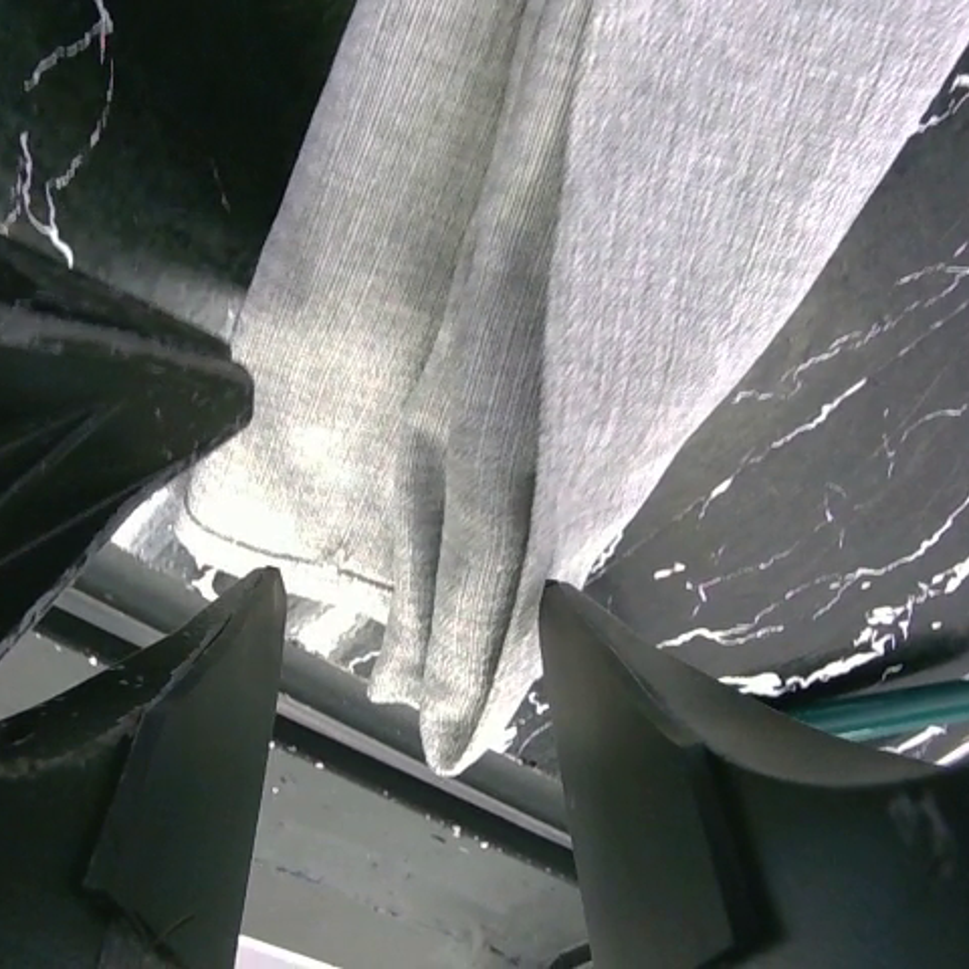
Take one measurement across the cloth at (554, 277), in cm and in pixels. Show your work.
Actual size ≈ 8.9 cm
Endpoints: (316, 115), (725, 394)
Size in pixels = √((725 − 316)² + (394 − 115)²) = 495 px
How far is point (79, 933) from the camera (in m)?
0.07
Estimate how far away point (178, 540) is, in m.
0.21
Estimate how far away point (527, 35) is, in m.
0.12
